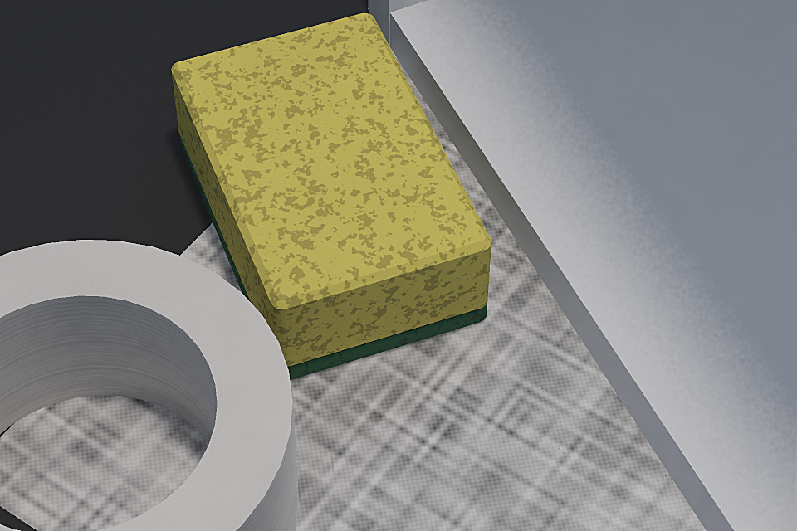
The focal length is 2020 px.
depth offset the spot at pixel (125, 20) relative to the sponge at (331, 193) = 0.098 m.
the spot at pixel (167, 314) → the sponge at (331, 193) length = 0.069 m.
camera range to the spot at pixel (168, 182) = 0.644 m.
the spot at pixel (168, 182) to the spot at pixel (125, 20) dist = 0.076 m.
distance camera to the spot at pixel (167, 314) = 0.551 m.
